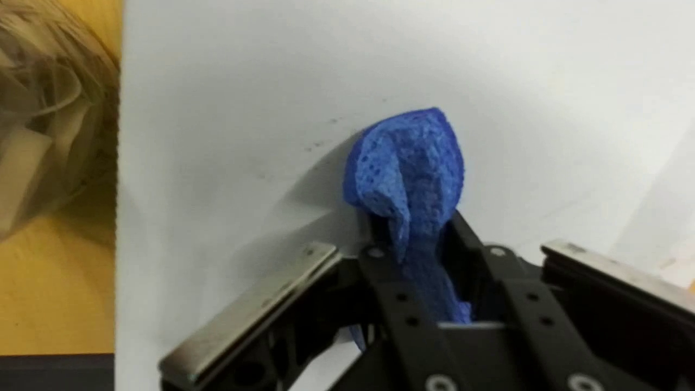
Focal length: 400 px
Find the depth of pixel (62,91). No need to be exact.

0.20 metres

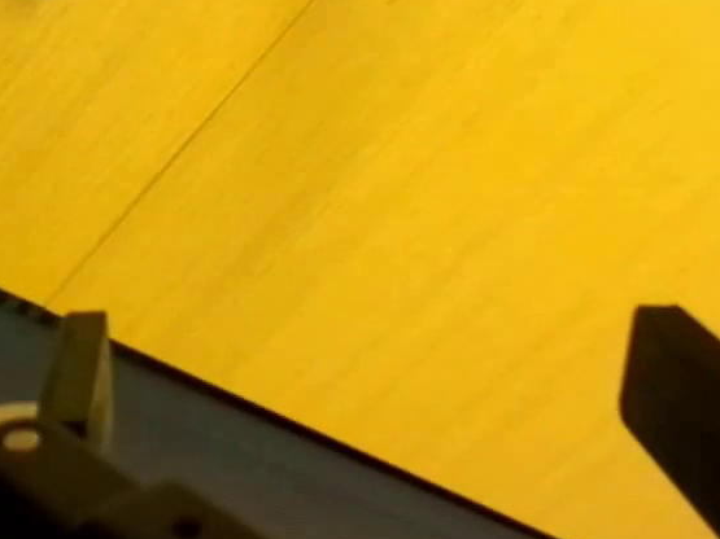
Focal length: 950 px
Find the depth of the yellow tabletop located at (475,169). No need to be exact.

0.62 metres

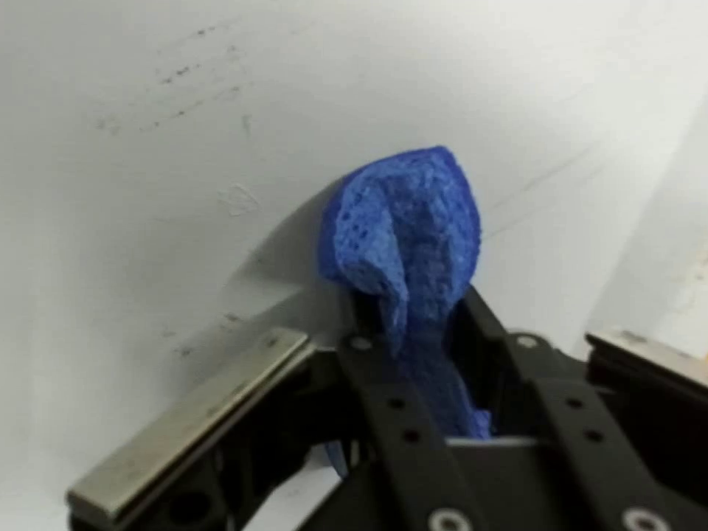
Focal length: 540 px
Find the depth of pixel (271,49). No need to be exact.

0.15 metres

